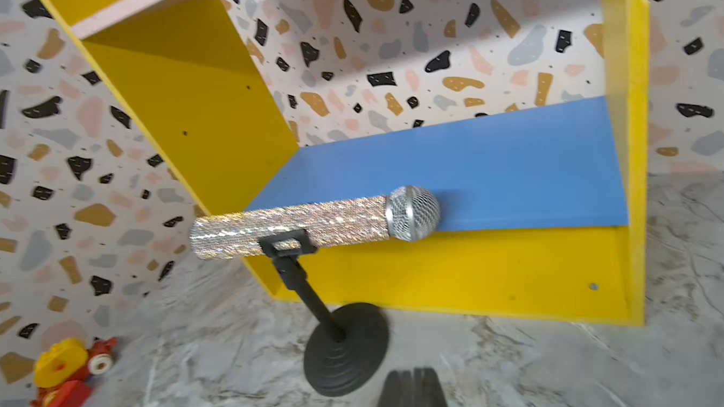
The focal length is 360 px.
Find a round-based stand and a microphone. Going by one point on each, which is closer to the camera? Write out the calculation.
Round-based stand: pixel (340, 364), depth ≈ 42.7 cm
Microphone: pixel (401, 216), depth ≈ 32.6 cm
Comparison: 32.6 < 42.7
Answer: microphone
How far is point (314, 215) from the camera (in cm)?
33.7
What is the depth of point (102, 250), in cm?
71.5
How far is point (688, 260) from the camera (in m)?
0.399
